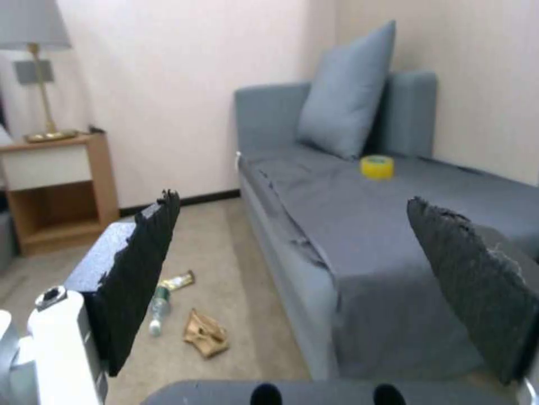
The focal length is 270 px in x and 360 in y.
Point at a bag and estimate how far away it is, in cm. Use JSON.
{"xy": [205, 333], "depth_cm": 86.4}
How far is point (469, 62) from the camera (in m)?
1.029
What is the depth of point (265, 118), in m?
1.791
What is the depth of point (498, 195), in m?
0.795
